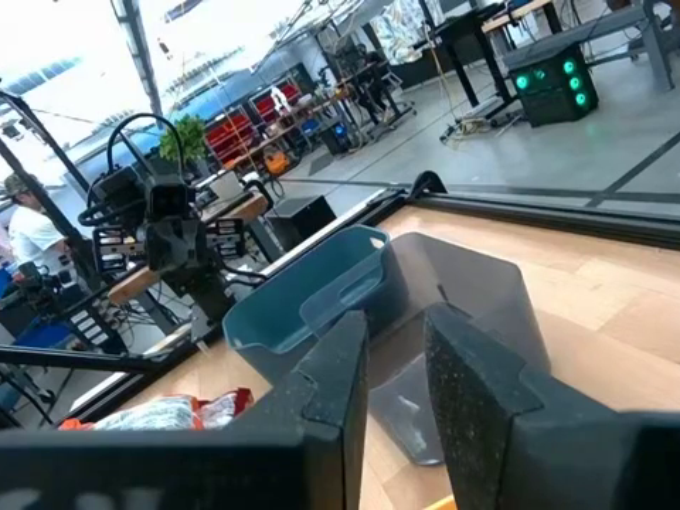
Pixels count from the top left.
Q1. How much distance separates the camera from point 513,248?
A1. About 484 mm.

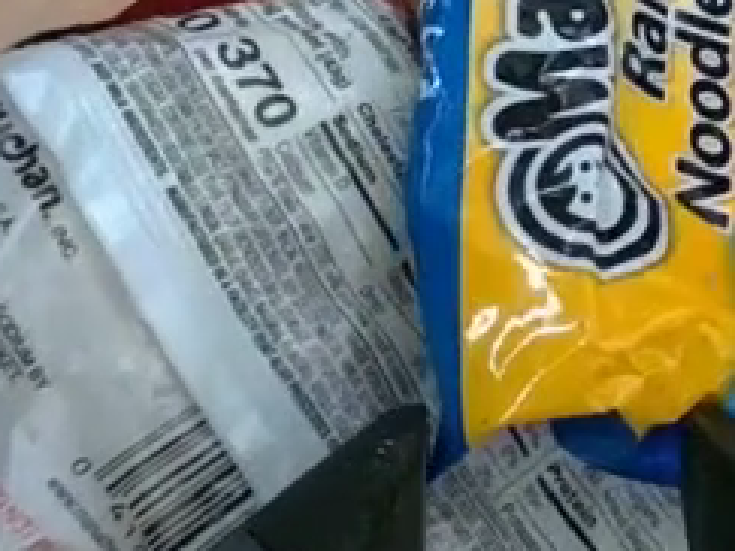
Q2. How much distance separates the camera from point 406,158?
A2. About 120 mm.

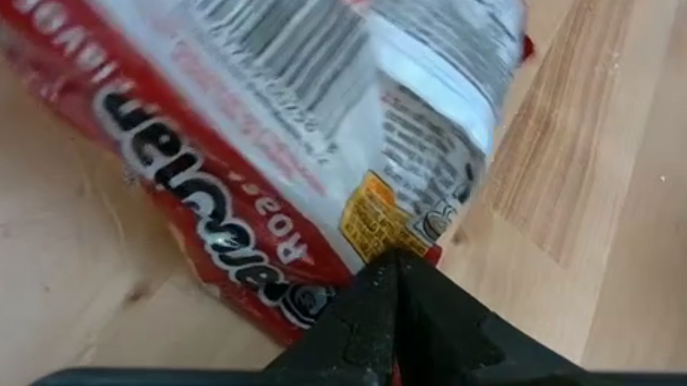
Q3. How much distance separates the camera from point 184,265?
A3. About 77 mm.

